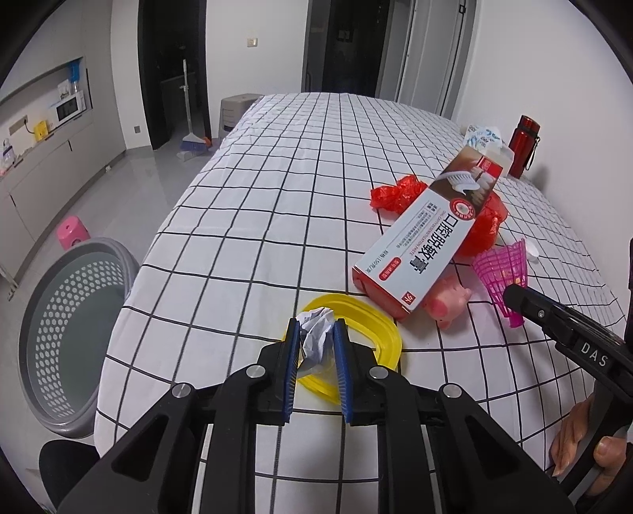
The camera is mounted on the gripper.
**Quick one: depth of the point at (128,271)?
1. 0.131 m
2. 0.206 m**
2.

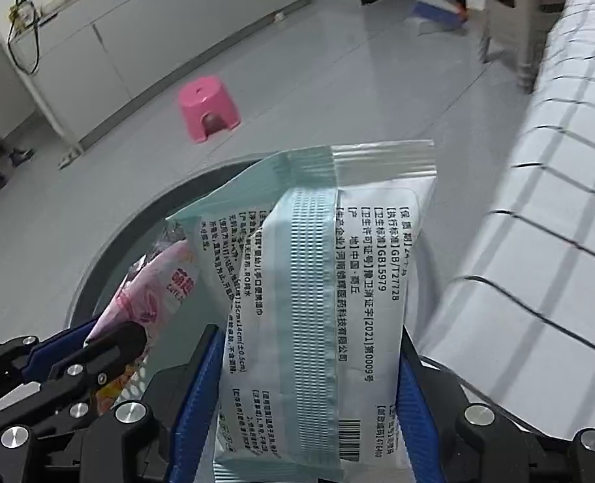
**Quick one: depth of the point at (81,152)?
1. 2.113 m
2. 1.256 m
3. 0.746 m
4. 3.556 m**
1.

